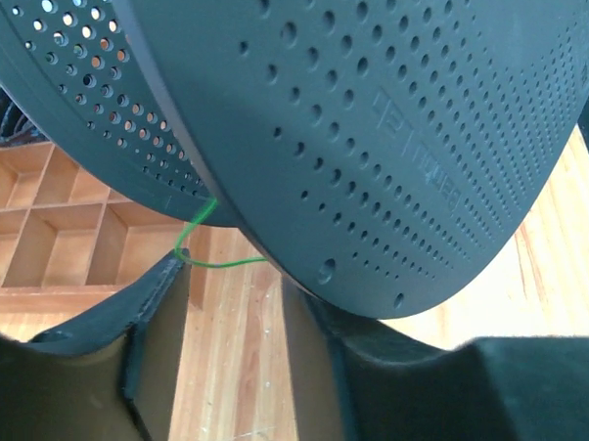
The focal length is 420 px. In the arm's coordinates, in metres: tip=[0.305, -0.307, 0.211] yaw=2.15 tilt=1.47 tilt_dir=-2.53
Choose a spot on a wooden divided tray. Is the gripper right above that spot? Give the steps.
Wooden divided tray: pixel (55, 241)
Spot straight below the gripper: (235, 263)
Error right in the picture ≈ -0.256 m
Error up in the picture ≈ 0.149 m
Picture right, in the arm's axes = (cos(yaw), sin(yaw)) = (cos(2.15), sin(2.15)) = (-0.547, 0.837)
Picture up, in the arm's axes = (-sin(yaw), cos(yaw)) = (-0.837, -0.547)
Move = error right × picture right + error up × picture up = -0.256 × (-0.547, 0.837) + 0.149 × (-0.837, -0.547) = (0.015, -0.296) m
Target = tip + move = (0.305, -0.307) + (0.015, -0.296) = (0.320, -0.603) m
Length of the move = √(0.015² + (-0.296)²) = 0.296 m
Lined up (within 0.02 m)? 0.296 ≥ 0.02, so no
